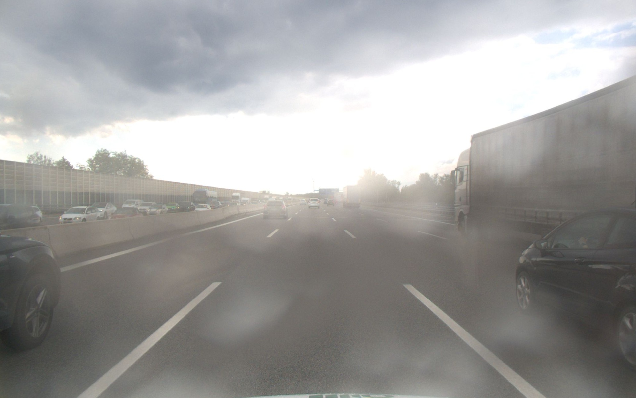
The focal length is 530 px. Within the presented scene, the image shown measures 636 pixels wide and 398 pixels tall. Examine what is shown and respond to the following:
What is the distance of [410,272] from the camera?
38.4 ft

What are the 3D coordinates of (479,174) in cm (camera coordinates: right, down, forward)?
(618, -78, 2114)

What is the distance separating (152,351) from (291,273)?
603 cm

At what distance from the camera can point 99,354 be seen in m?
5.43

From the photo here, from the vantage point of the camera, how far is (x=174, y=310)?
295 inches

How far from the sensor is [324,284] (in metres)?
9.89

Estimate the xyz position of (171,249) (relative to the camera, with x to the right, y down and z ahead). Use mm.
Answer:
(-4741, 1610, 16751)

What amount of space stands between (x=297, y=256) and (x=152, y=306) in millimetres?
7274

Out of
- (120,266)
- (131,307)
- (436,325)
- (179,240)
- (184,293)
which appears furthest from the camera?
(179,240)

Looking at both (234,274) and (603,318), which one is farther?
(234,274)

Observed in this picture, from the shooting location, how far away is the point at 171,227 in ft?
82.9

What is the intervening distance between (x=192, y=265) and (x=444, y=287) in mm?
6290

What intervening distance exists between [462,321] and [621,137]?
7020mm

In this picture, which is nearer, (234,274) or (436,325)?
(436,325)

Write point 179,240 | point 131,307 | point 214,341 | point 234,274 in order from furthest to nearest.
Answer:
1. point 179,240
2. point 234,274
3. point 131,307
4. point 214,341

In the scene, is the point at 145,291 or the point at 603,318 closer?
the point at 603,318

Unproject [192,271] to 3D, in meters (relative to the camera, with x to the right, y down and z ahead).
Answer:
(-2.84, 1.57, 11.66)

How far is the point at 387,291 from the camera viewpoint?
9359 mm

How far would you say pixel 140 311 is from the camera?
749 cm

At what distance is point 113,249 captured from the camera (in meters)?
16.7

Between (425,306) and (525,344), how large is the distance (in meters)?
2.23

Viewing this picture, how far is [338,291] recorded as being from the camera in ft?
30.2

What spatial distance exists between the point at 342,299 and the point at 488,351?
10.6 ft
